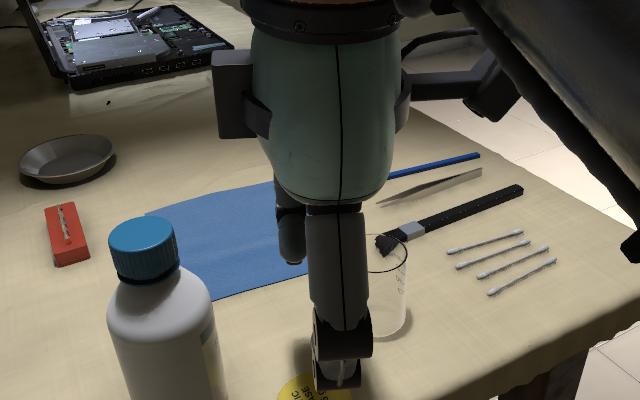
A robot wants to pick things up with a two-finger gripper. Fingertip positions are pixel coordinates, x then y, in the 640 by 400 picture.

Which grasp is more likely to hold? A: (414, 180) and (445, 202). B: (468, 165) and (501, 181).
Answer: A

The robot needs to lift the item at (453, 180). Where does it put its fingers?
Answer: [[420, 182], [443, 197]]

